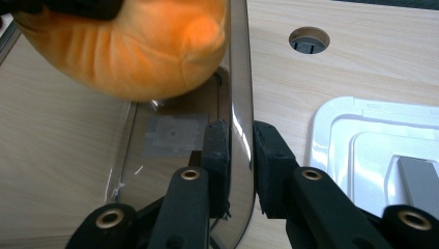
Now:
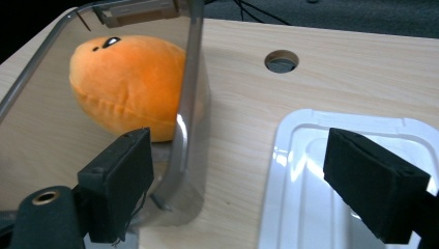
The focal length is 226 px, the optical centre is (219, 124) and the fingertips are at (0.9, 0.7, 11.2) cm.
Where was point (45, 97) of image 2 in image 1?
[28, 80]
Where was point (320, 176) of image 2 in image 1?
[370, 180]
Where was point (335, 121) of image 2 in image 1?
[382, 112]
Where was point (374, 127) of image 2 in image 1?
[428, 118]
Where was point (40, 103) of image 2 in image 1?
[23, 88]
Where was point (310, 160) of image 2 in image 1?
[355, 158]
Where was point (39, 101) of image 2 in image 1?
[22, 86]
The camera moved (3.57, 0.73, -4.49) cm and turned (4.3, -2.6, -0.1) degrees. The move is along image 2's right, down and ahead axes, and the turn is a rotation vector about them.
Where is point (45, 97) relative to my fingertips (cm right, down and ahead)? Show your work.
Same point in image 1: (28, 80)
Lens distortion: small
Without the rotation = (28, 80) rotated by (-4.3, 2.6, 0.1) degrees = (47, 98)
Parallax in x = 47 - 45 = 2 px, too small to triangulate
Estimated depth ~ 21.0 cm
Right of the camera ~ -16.4 cm
Down from the camera ~ -2.6 cm
From the fingertips = (right, down, depth) - fingertips = (-16.4, -2.6, 21.0) - (0.9, 0.7, 11.2) = (-17.3, -3.3, 9.8) cm
Between the fingers? no
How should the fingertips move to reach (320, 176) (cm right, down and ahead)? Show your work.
Same point in image 1: (370, 180)
Lens distortion: small
Without the rotation = (370, 180) rotated by (-4.3, 2.6, 0.1) degrees = (389, 201)
Parallax in x = 389 - 320 = 69 px
Pixels from centre = 389 - 219 = 170 px
Depth = (focal length * move right - pixels from centre * move ahead) / parallax = (226 * 3.57 - 170 * (-4.49)) / 69 = (806.82 - (-763.3)) / 69 = 1570.12 / 69 = 22.8 cm
Right of the camera = (x - centre x) * depth / focal length = (320 - 219) * 22.8 / 226 = 10.2 cm
Down from the camera = (y - centre y) * depth / focal length = (176 - 124) * 22.8 / 226 = 5.2 cm
From the fingertips = (right, down, depth) - fingertips = (10.2, 5.2, 22.8) - (0.9, 0.7, 11.2) = (9.3, 4.5, 11.6) cm
Between the fingers? no
